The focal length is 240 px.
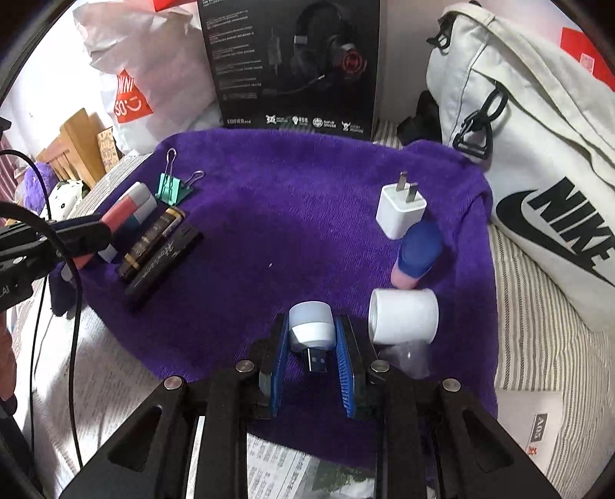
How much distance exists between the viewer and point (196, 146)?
0.721 ft

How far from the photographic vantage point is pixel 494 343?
0.084 m

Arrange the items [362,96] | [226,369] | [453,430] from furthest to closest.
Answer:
[362,96] > [226,369] > [453,430]

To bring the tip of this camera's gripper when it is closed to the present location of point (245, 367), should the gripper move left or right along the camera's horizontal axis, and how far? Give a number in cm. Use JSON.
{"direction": "left", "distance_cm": 2.5}

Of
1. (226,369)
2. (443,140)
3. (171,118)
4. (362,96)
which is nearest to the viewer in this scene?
(226,369)

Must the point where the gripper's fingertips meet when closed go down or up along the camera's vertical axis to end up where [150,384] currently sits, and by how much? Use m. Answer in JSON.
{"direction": "down", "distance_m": 0.043}

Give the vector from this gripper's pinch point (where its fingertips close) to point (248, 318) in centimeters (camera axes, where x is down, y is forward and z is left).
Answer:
(-0.3, 0.3, 3.8)

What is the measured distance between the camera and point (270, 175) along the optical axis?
20.6cm

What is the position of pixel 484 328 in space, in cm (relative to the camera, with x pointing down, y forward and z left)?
(3.4, 9.2, -8.6)

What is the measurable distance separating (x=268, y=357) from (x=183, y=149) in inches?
10.02

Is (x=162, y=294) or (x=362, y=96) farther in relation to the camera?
(x=362, y=96)

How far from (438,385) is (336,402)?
0.182ft

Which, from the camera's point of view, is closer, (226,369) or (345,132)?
(226,369)

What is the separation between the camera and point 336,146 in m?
0.182

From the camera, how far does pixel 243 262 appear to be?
154mm

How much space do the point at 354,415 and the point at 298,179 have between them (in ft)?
0.601

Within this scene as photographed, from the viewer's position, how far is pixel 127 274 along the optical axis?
0.466ft

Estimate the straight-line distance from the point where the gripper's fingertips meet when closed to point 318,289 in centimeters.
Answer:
2.3

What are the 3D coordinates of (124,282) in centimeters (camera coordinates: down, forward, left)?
(1.7, 14.5, 15.2)

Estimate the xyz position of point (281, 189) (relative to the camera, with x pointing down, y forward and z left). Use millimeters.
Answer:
(-62, 194, 27)

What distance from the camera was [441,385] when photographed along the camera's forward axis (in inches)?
2.58

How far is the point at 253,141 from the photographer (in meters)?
0.204

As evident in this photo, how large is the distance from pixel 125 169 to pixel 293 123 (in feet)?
0.922

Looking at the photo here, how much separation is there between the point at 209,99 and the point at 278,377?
13.66 inches

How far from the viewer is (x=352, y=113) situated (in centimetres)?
22.4

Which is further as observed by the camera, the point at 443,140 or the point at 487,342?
the point at 443,140

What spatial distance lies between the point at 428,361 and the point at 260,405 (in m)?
0.076
